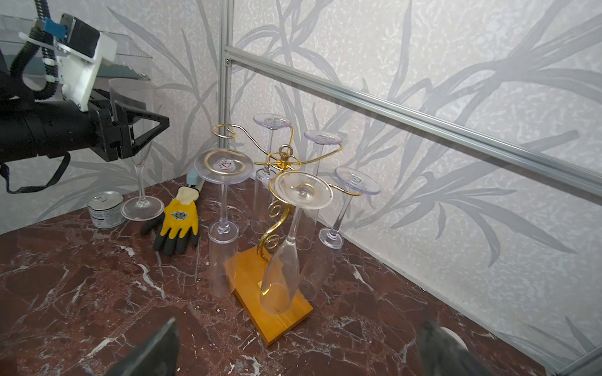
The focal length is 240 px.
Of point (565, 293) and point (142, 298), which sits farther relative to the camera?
point (565, 293)

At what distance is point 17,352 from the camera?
37.1 cm

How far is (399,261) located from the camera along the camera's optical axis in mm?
729

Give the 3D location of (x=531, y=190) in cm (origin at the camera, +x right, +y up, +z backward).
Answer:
(48.5, -0.6, -50.9)

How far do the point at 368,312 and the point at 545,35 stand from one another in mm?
610

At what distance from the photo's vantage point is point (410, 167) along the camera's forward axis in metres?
0.64

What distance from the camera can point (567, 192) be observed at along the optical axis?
0.48 meters

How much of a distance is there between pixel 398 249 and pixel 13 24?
102.3 cm

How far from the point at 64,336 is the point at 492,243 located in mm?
901

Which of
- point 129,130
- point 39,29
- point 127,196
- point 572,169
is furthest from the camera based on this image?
point 127,196

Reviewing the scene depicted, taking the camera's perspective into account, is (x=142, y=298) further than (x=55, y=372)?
Yes

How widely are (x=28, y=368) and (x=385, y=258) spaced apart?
0.80 meters

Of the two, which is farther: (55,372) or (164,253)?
(164,253)

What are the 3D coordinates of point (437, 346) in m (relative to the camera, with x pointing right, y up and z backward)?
(0.047, -0.051, -0.081)

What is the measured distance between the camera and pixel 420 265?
27.35 inches

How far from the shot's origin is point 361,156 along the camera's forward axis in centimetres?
70.4

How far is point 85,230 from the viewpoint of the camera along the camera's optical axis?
0.58m

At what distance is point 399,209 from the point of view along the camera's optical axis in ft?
2.25

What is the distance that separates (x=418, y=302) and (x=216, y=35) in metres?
0.98

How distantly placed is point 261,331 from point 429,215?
49.8cm

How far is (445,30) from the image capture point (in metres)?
0.52

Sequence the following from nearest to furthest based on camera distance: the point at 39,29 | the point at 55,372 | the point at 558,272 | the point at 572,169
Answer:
the point at 39,29 → the point at 55,372 → the point at 572,169 → the point at 558,272

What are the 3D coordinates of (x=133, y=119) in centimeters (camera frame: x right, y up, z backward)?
(-23.2, 8.8, -32.7)
